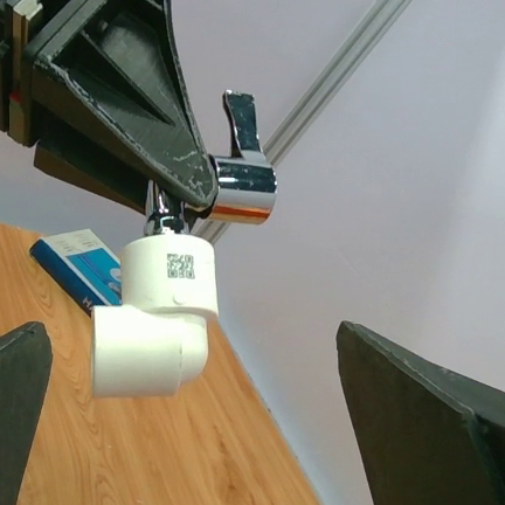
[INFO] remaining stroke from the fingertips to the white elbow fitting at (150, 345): 1.0 centimeters
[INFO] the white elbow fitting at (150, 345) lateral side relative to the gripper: left
